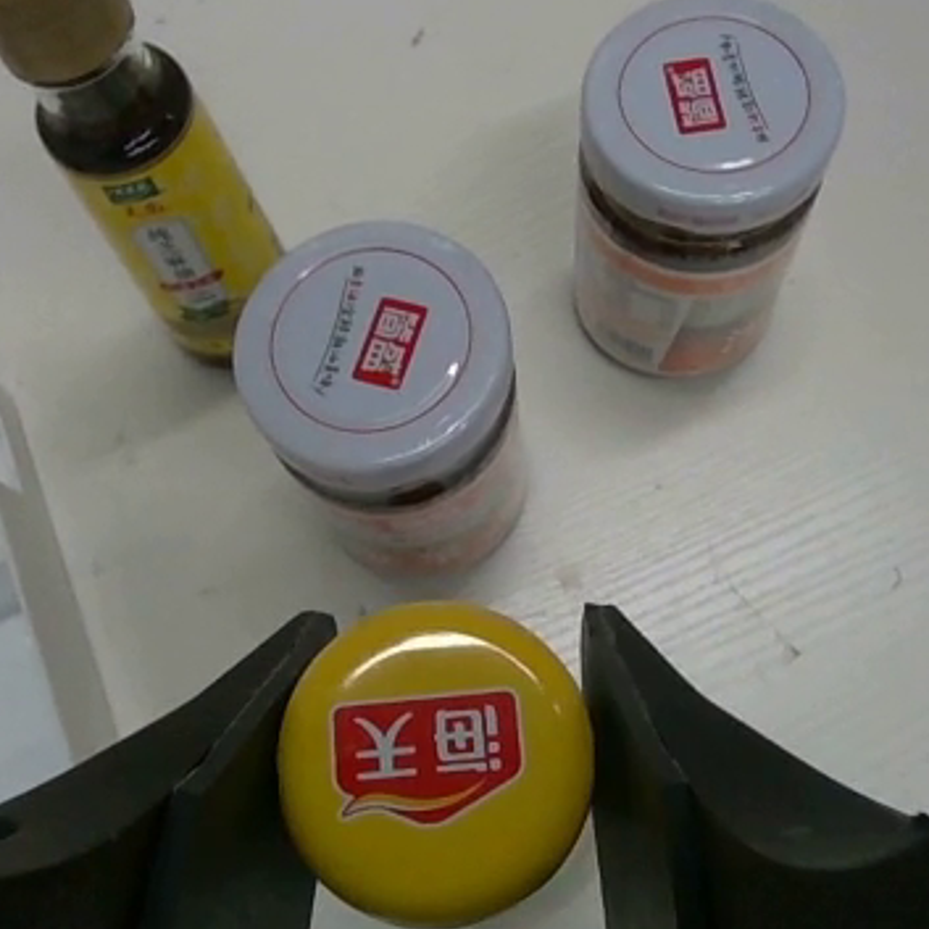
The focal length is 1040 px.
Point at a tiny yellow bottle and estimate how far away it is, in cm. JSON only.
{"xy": [148, 161], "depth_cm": 23.6}
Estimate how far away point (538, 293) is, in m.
0.333
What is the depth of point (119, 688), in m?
0.300
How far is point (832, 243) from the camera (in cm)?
33.3
